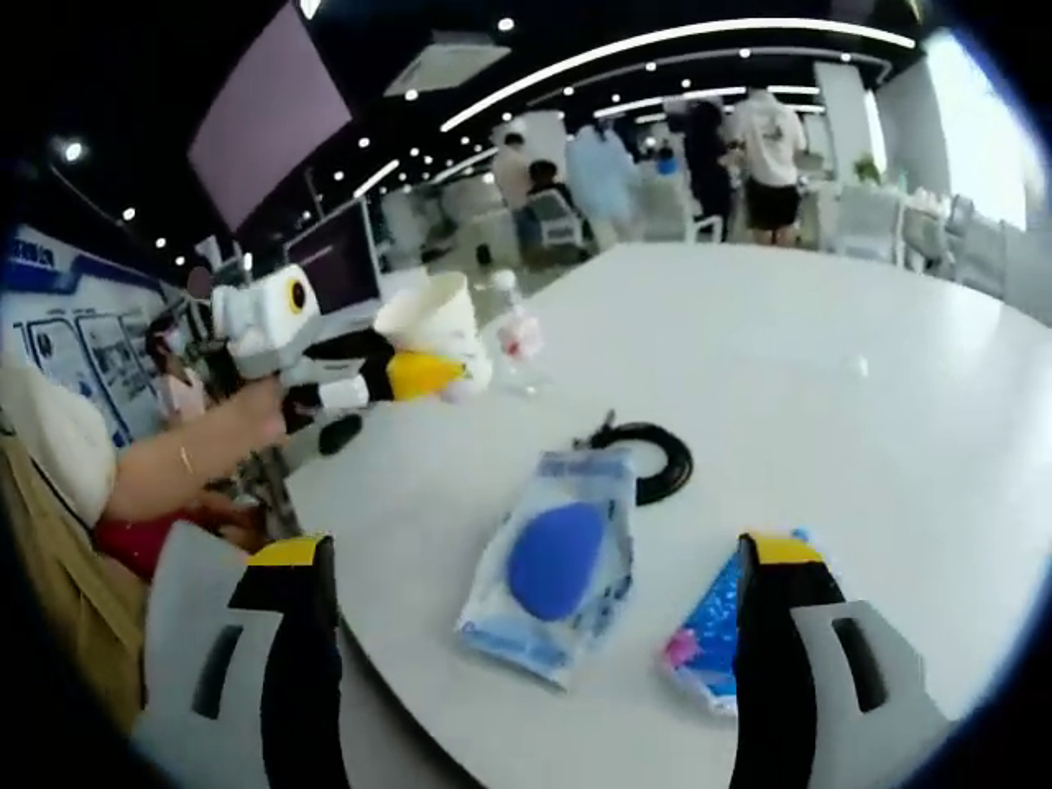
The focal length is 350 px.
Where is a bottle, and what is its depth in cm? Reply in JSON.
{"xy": [520, 337], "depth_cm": 45.5}
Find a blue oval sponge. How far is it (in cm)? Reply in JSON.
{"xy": [553, 558], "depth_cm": 26.5}
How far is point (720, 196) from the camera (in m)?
2.01
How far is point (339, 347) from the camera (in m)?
0.26
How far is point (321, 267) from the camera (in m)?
0.67
